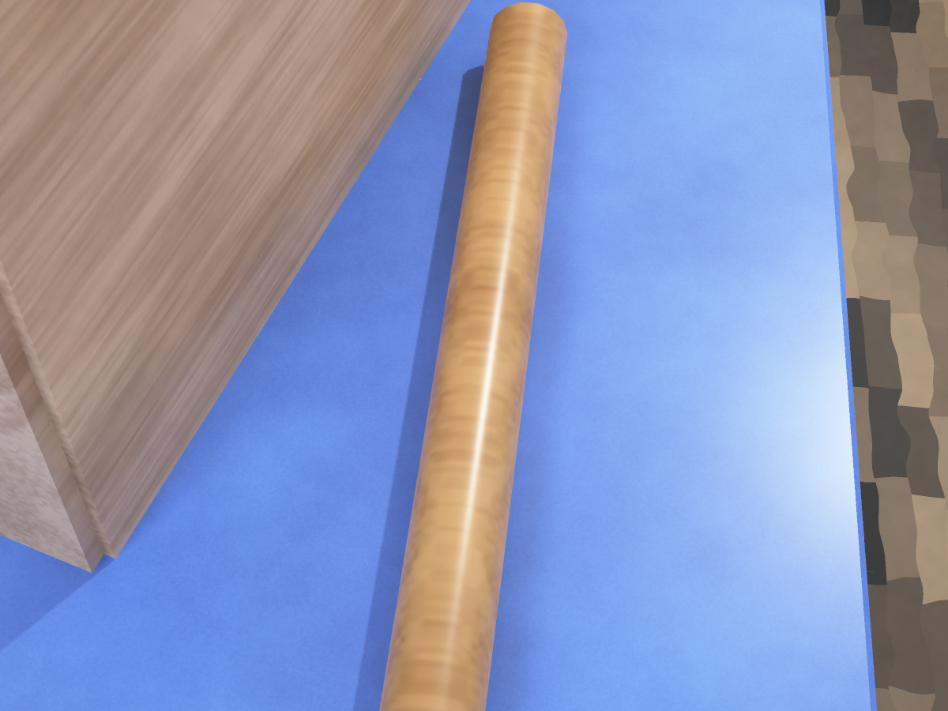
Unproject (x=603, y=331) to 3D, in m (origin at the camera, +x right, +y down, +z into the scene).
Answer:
(0.038, -0.007, 0.453)

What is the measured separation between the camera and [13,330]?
1.078ft

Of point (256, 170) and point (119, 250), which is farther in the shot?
point (256, 170)

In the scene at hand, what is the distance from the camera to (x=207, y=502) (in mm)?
420

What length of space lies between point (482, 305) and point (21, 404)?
13.3 cm

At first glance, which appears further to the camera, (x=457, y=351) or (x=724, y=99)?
(x=724, y=99)

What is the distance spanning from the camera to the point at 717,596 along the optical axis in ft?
1.325

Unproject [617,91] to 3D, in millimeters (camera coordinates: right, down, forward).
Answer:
(47, -86, 509)

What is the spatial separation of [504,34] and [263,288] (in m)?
0.117

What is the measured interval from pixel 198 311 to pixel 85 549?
0.220 ft

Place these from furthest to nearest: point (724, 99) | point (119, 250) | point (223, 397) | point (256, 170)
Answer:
point (724, 99), point (223, 397), point (256, 170), point (119, 250)

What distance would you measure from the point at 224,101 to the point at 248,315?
79 millimetres

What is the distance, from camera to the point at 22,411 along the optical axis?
345mm

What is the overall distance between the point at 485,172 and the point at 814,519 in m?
0.136

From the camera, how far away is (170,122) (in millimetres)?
356

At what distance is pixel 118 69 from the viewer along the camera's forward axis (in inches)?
12.86

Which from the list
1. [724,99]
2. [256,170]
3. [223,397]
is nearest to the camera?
[256,170]

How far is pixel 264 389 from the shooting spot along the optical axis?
44.1cm

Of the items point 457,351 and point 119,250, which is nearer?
point 119,250

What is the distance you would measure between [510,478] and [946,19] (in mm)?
1452

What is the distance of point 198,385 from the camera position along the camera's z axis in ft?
1.387

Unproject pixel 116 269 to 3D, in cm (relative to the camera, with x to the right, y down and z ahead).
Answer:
(-8.1, -1.9, 35.6)

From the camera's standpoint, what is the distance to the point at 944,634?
4.216ft
